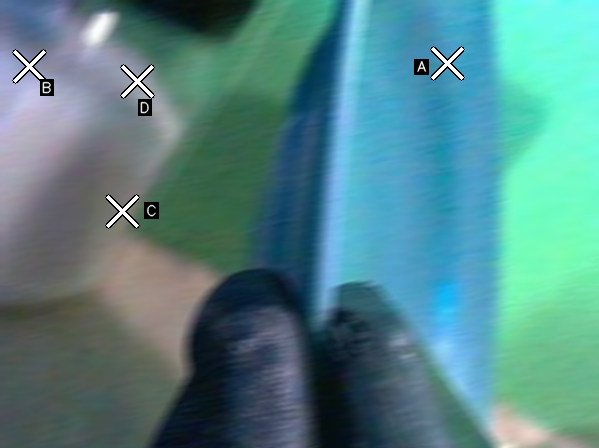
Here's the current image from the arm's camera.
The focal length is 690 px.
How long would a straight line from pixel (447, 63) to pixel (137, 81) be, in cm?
10.3
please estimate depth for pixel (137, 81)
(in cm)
22.8
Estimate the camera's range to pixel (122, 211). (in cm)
26.6
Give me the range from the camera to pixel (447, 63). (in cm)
23.1
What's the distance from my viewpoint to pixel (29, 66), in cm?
21.5
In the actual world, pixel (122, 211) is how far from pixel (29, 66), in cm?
7.1
